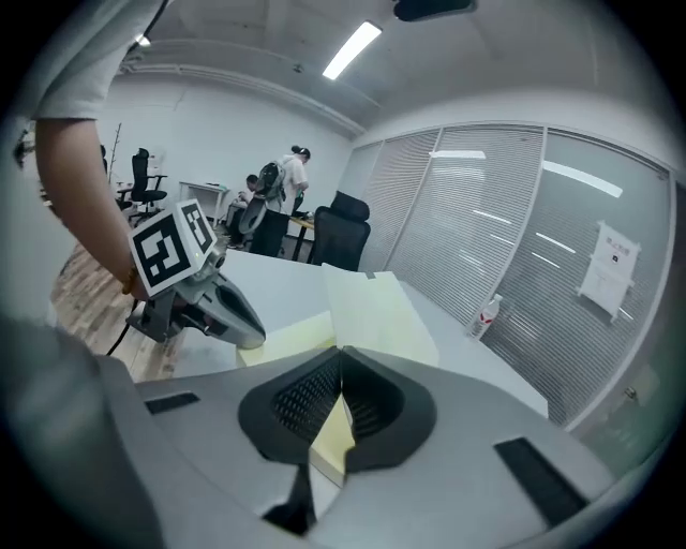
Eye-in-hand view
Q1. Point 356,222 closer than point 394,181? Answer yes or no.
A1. yes

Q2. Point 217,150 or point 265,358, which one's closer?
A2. point 265,358

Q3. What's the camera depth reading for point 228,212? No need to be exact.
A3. approximately 8 ft

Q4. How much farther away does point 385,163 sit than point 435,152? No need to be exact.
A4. approximately 2 ft

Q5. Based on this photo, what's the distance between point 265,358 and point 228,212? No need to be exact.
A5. approximately 11 ft

